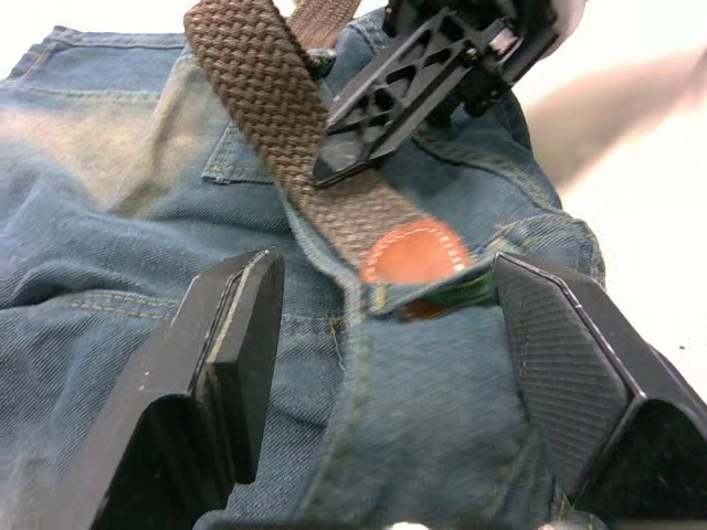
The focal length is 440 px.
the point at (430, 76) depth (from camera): 0.157 m
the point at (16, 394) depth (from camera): 0.162 m
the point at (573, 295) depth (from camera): 0.072 m
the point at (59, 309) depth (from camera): 0.177 m
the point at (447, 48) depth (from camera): 0.158 m
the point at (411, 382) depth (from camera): 0.103 m
